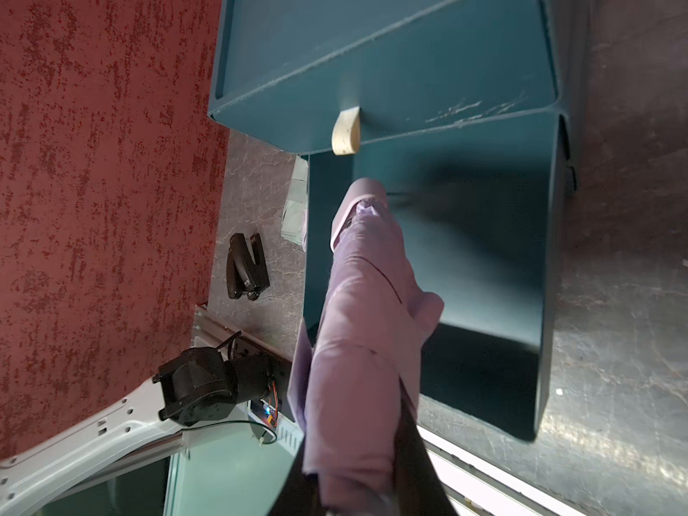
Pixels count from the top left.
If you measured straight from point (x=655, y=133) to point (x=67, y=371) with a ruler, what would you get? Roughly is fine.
Best guess: 0.87 m.
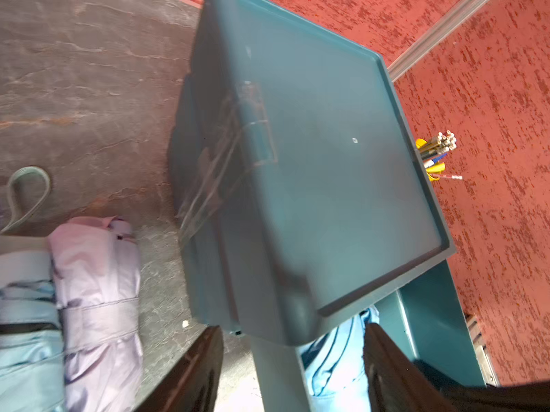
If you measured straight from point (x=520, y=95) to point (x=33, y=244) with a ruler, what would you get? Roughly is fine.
Best guess: 0.88 m.
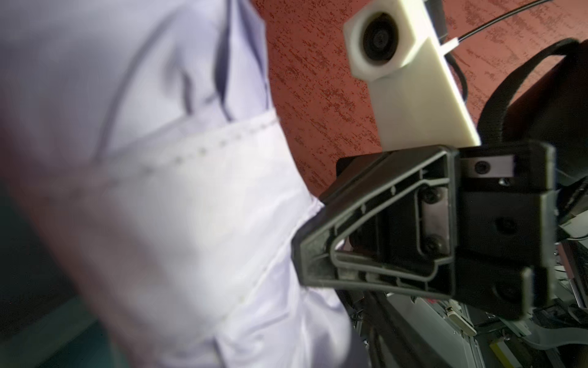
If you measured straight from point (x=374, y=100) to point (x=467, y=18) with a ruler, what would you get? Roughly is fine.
Best guess: 0.57 m.
